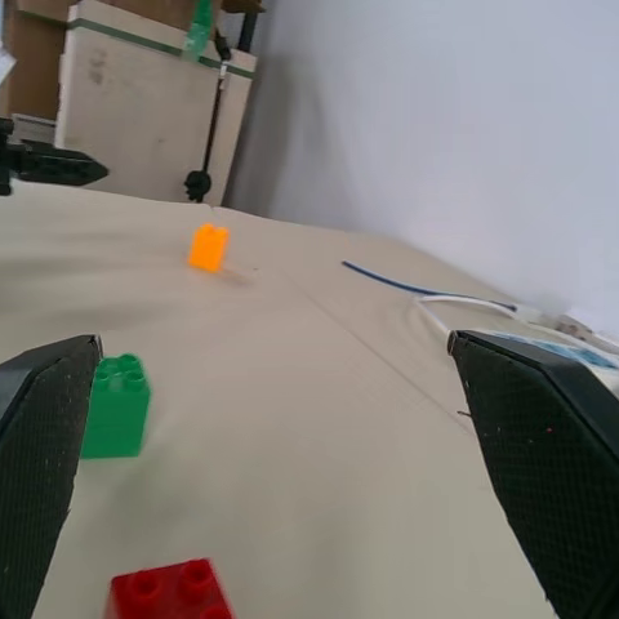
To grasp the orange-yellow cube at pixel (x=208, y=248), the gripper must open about 36 millimetres.
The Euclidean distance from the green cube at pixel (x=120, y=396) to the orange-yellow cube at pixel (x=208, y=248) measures 315 millimetres.
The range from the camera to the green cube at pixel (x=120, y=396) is 234 millimetres.
